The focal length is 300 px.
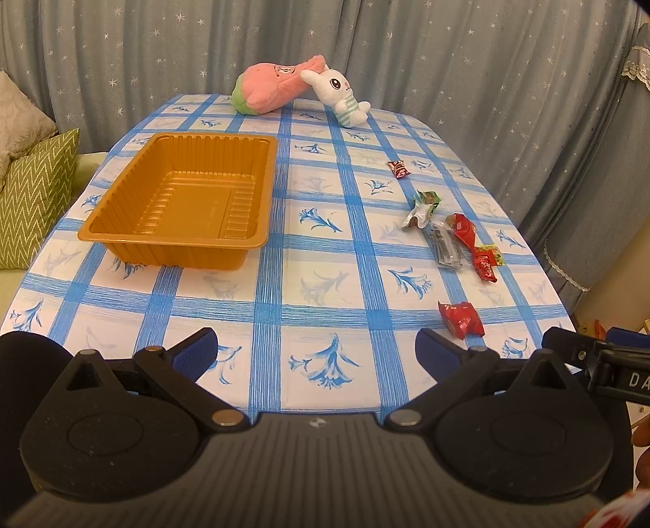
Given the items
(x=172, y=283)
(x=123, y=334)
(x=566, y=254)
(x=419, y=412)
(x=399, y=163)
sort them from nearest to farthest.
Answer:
(x=419, y=412)
(x=123, y=334)
(x=172, y=283)
(x=399, y=163)
(x=566, y=254)

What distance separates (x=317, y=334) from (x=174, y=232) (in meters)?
0.231

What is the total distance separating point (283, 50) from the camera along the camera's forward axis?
0.835 meters

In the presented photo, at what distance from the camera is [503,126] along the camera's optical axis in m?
1.003

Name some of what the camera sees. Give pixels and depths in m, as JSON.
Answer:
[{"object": "tray", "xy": [179, 203], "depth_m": 0.412}, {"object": "checked table", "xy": [325, 284], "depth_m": 0.346}]

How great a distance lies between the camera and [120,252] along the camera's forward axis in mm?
291

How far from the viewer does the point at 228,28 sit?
2.295ft

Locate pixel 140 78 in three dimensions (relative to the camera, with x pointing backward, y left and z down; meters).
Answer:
(-0.765, 0.596, -0.605)

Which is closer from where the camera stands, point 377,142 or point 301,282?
point 301,282

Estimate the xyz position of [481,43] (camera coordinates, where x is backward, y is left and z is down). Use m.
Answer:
(-0.719, -0.555, -0.722)

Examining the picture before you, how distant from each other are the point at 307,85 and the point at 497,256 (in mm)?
571

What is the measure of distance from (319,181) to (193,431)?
0.482 metres

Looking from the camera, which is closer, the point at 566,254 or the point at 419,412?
the point at 419,412

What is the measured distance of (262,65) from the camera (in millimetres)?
634

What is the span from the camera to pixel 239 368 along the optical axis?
0.847 ft

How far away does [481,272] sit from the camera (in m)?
0.386

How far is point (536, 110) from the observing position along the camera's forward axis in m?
0.889
